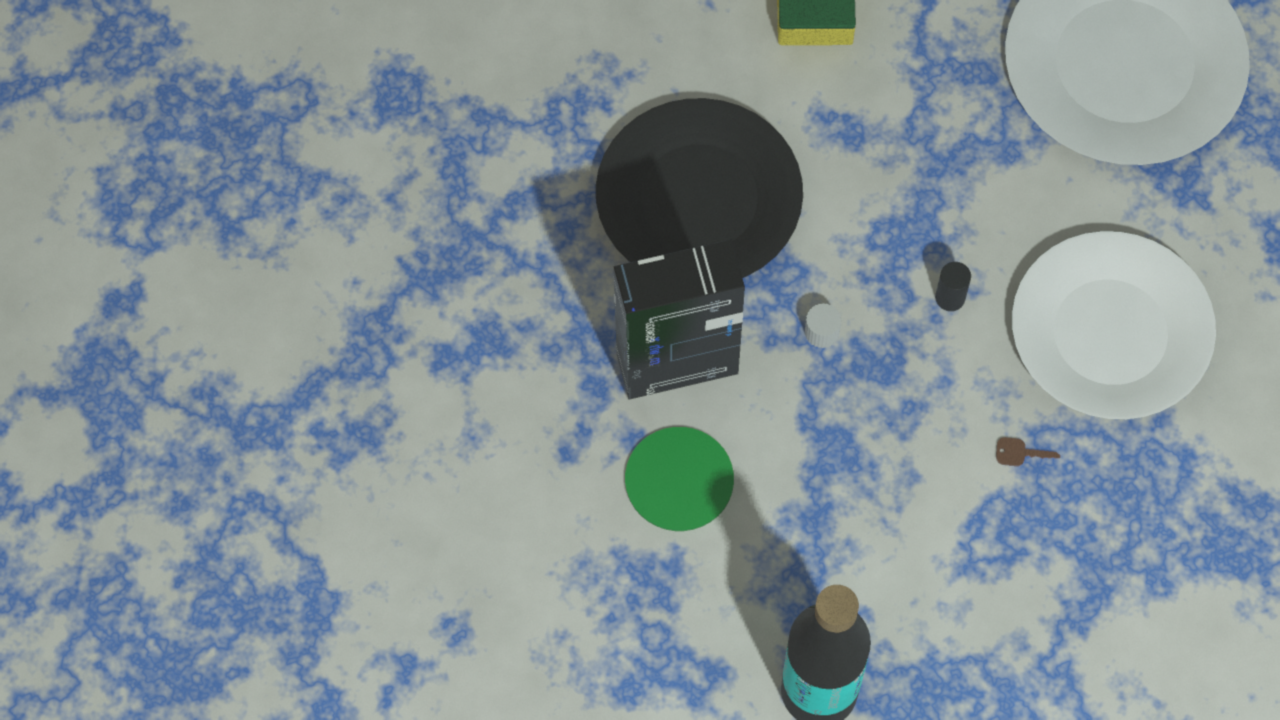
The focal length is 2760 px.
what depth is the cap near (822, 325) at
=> ~2.22 m
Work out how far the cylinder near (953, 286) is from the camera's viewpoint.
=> ~2.21 m
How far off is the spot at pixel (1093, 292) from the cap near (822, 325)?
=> ~0.23 m
